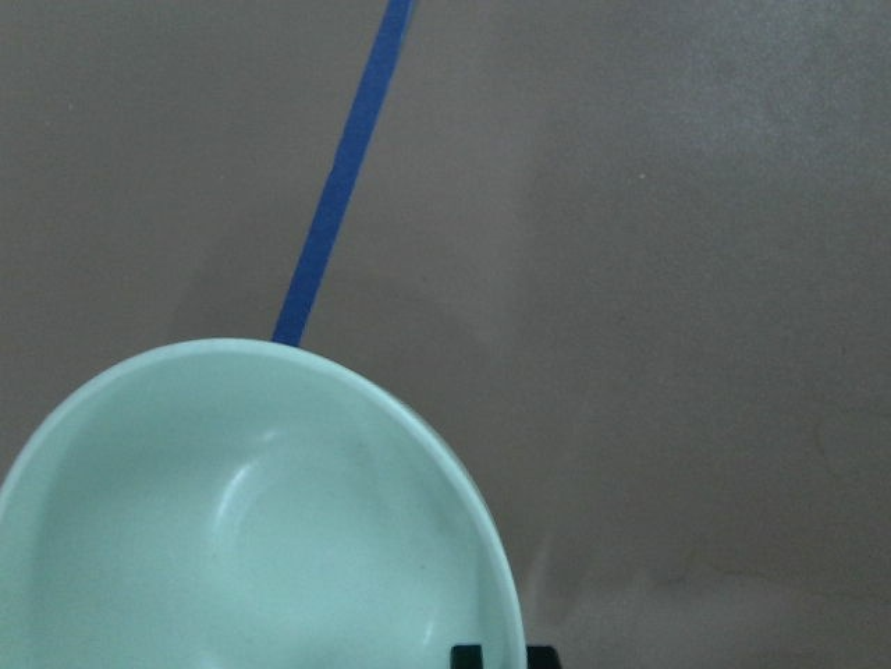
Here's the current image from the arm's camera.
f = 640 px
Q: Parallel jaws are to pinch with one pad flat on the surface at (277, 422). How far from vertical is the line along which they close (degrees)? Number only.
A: 35
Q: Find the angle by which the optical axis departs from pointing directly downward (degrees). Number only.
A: 14
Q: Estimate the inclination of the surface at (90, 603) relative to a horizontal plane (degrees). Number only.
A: 35
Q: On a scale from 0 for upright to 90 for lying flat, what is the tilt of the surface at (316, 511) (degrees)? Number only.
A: 77
